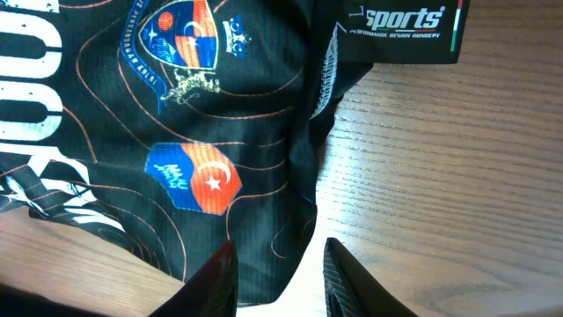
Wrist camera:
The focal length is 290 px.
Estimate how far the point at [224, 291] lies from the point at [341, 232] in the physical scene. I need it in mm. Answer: It comes to 120 millimetres.
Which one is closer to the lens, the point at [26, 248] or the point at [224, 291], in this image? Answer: The closer one is the point at [224, 291].
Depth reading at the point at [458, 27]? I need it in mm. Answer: Roughly 107 millimetres.
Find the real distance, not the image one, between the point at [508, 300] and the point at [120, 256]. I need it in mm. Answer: Roughly 300 millimetres.
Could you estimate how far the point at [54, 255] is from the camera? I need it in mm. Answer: Approximately 277 millimetres.
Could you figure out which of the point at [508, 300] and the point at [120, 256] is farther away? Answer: The point at [120, 256] is further.
